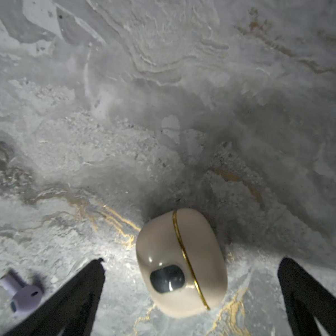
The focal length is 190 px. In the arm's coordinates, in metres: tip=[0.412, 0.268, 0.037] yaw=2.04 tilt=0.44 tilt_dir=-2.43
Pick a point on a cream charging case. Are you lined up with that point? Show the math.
Cream charging case: at (179, 242)
Where the gripper would land: (189, 270)
Offset right in the picture ≈ -0.005 m
Offset up in the picture ≈ 0.013 m
Picture right, in the arm's axes = (cos(yaw), sin(yaw)) = (cos(2.04), sin(2.04)) = (-0.452, 0.892)
Picture up, in the arm's axes = (-sin(yaw), cos(yaw)) = (-0.892, -0.452)
Move = offset right × picture right + offset up × picture up = -0.005 × (-0.452, 0.892) + 0.013 × (-0.892, -0.452) = (-0.009, -0.010) m
Target = tip + move = (0.412, 0.268) + (-0.009, -0.010) = (0.403, 0.258) m
Length of the move = √((-0.009)² + (-0.010)²) = 0.013 m
Lined up (within 0.02 m)? 0.013 < 0.02, so yes
